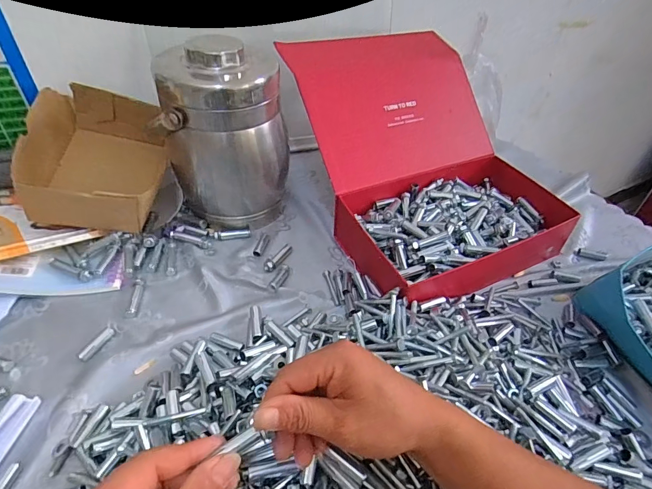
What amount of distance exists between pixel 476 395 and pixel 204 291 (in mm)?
340

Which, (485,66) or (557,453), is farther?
(485,66)

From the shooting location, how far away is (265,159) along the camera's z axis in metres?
0.544

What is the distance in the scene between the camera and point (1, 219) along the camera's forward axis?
1.700 ft

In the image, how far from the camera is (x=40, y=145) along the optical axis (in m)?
0.517

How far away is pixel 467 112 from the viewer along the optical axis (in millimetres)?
613

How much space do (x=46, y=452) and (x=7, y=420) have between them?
0.170 feet

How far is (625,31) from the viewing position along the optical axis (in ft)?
3.400

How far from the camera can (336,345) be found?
280 millimetres

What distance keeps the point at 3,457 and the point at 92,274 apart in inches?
8.04

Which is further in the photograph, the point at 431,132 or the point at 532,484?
the point at 431,132

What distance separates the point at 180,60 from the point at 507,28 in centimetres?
92.8

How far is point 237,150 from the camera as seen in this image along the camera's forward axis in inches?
20.49

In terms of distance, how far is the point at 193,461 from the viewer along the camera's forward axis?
0.246m

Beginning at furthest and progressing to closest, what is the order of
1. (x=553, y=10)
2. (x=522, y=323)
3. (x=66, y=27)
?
1. (x=553, y=10)
2. (x=66, y=27)
3. (x=522, y=323)

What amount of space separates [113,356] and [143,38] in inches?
17.42

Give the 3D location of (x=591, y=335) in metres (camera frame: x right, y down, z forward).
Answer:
(0.325, 0.111, 0.443)

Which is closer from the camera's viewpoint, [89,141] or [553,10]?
[89,141]

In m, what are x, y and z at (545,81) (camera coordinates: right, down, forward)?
(0.626, -0.464, 1.045)

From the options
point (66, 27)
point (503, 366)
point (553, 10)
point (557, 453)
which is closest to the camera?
point (557, 453)

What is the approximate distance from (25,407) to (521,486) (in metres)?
0.439

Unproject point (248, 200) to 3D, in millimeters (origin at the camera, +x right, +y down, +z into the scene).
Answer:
(-110, -65, 570)

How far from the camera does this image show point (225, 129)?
1.632ft
